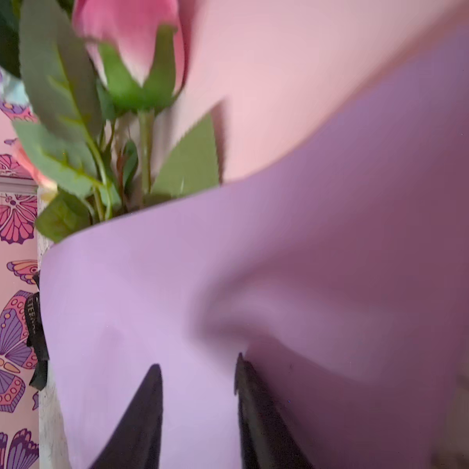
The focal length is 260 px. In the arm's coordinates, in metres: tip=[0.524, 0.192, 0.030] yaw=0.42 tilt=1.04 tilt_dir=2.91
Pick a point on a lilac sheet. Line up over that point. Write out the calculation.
Lilac sheet: at (366, 311)
Going straight down, the gripper lands at: (224, 368)
Offset right in the picture ≈ 0.051 m
Offset up in the picture ≈ 0.028 m
Picture right, in the arm's axes = (cos(yaw), sin(yaw)) = (cos(0.42), sin(0.42)) = (0.913, 0.408)
Picture up, in the arm's axes = (-sin(yaw), cos(yaw)) = (-0.408, 0.913)
Move = offset right × picture right + offset up × picture up = 0.051 × (0.913, 0.408) + 0.028 × (-0.408, 0.913) = (0.035, 0.046) m
New position = tip + move = (0.524, 0.192) + (0.035, 0.046) = (0.559, 0.238) m
Distance to move = √(0.035² + 0.046²) = 0.058 m
Lined up before moving (within 0.02 m)? 0.058 ≥ 0.02, so no
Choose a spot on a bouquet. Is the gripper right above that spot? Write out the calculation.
Bouquet: at (90, 59)
Going straight down, the gripper lands at: (224, 368)
Offset right in the picture ≈ -0.042 m
Offset up in the picture ≈ 0.124 m
Picture right, in the arm's axes = (cos(yaw), sin(yaw)) = (cos(0.42), sin(0.42)) = (0.913, 0.408)
Picture up, in the arm's axes = (-sin(yaw), cos(yaw)) = (-0.408, 0.913)
Move = offset right × picture right + offset up × picture up = -0.042 × (0.913, 0.408) + 0.124 × (-0.408, 0.913) = (-0.089, 0.096) m
New position = tip + move = (0.524, 0.192) + (-0.089, 0.096) = (0.435, 0.288) m
Distance to move = √((-0.089)² + 0.096²) = 0.131 m
Lined up (within 0.02 m)? 0.131 ≥ 0.02, so no
